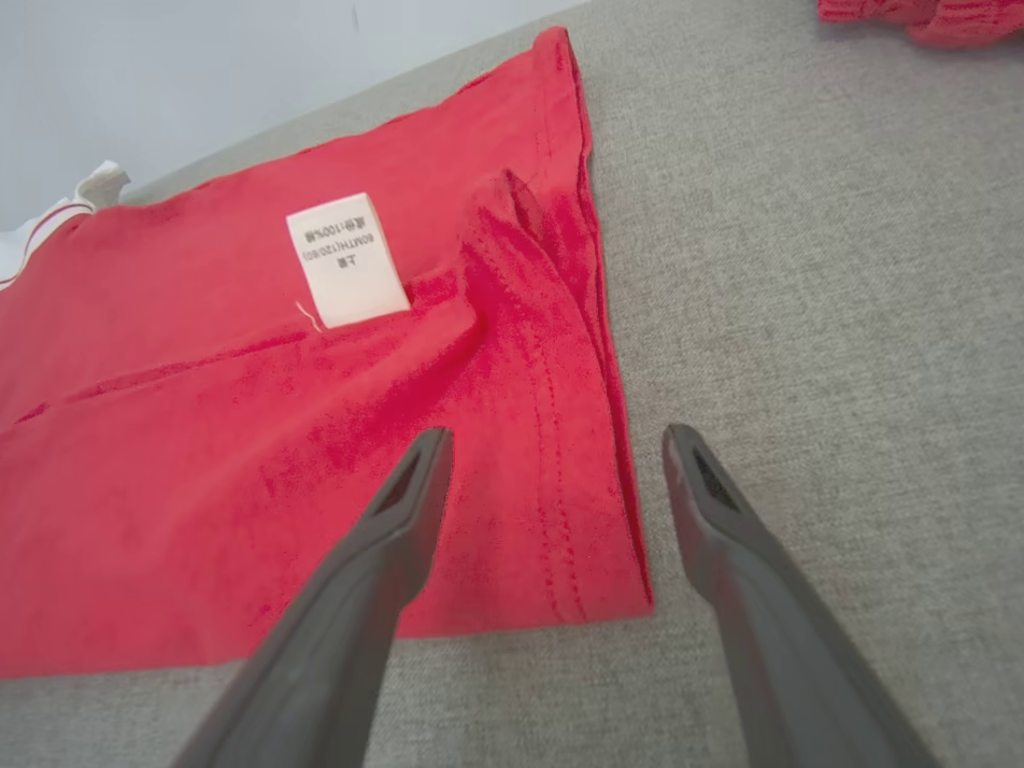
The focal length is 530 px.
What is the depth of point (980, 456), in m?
0.104
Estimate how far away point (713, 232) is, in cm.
14.8
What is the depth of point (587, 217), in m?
0.161
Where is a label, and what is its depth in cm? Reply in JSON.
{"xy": [338, 232], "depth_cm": 15.0}
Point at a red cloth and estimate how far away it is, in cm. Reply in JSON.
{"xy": [137, 471], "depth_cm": 17.6}
